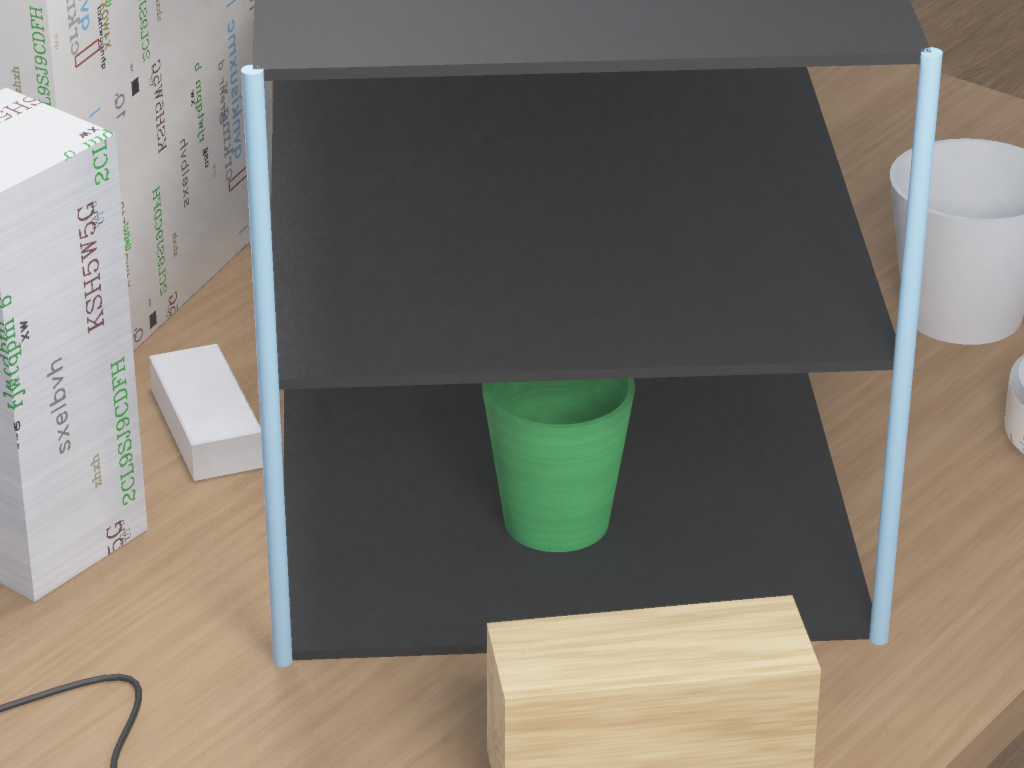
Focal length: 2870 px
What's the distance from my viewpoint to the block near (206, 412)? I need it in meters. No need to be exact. I'd say 1.4 m.
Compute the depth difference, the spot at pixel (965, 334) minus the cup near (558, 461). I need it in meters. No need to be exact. About 0.2 m further away.
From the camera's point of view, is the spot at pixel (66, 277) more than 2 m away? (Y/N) N
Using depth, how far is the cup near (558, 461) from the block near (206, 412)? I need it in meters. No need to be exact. approx 0.2 m
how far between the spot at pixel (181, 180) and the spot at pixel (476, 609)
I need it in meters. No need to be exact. 0.3 m or so.
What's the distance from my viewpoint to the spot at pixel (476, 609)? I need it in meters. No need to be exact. 1.3 m or so.
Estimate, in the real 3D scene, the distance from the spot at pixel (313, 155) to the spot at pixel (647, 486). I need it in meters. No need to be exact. Estimated: 0.2 m.
